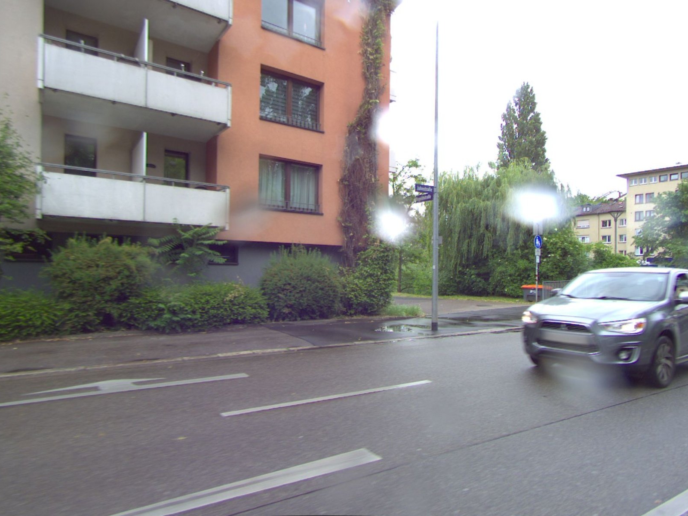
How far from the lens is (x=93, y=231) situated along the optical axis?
10.8 metres

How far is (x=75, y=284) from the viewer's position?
8.79 m

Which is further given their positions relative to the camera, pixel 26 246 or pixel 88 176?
pixel 88 176

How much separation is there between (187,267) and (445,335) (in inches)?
268

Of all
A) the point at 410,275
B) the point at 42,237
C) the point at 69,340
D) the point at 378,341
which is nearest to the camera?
the point at 69,340

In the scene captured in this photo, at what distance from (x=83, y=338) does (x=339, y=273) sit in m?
7.60

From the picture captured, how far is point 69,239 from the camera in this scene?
8.80 metres

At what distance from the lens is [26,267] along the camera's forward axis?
9959 mm

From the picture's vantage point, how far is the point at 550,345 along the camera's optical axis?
6.69 meters

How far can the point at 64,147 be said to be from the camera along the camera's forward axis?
1109cm

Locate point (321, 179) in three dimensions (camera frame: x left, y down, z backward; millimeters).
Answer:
(791, -2596, -14602)

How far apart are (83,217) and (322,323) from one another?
6669mm

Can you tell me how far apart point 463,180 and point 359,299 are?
13627 millimetres

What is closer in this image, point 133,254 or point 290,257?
point 133,254

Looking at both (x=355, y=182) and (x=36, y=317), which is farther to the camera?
(x=355, y=182)

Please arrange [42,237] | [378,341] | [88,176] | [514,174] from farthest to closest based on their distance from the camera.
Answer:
[514,174]
[378,341]
[42,237]
[88,176]

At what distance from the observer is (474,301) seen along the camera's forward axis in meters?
19.5

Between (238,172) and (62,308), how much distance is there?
601cm

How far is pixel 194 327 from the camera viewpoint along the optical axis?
10.2 m

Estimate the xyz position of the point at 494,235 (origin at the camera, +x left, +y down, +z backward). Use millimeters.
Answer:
(-8696, -1233, -25010)

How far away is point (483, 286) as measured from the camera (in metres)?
25.5

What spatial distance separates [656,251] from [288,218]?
6431 centimetres

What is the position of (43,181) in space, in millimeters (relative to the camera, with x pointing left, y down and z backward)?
(6645, -1622, -9085)
